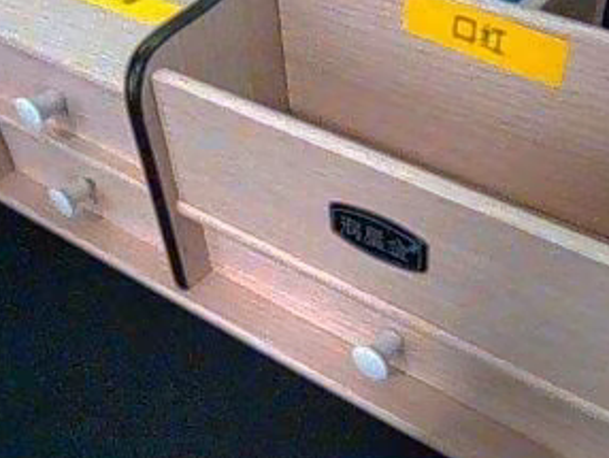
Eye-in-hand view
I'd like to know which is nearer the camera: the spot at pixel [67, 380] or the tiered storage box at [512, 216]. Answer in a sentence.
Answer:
The tiered storage box at [512, 216] is closest.
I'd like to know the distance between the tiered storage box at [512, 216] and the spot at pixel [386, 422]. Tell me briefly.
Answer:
Estimated: 95 millimetres.
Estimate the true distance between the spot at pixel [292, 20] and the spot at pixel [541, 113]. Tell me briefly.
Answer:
approx 88 millimetres
